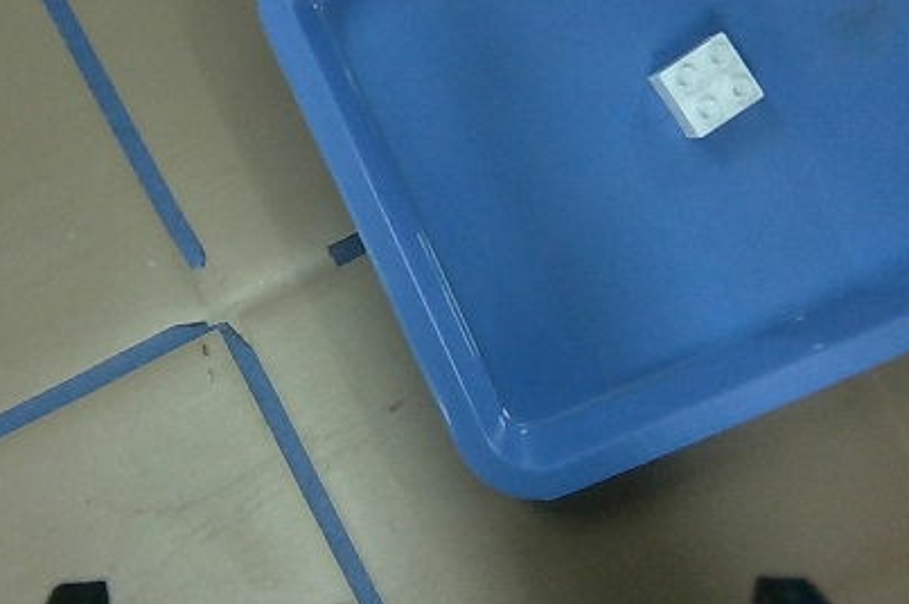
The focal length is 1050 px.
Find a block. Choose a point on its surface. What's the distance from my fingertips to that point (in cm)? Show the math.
Where the fingertips would meet: at (436, 591), depth: about 16.0 cm
Block: at (707, 86), depth: about 43.8 cm
Ahead = object depth - fingertip depth = 43.8 - 16.0 = 27.8 cm
Right of the fingertips: about 13.5 cm
Down from the fingertips: about -11.2 cm
Distance = sqrt(ahead^2 + right^2 + down^2) = sqrt(27.8^2 + 13.5^2 + (-11.2)^2) = 32.9 cm
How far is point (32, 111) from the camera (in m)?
0.474
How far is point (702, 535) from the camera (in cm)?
47.3
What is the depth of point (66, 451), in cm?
48.5
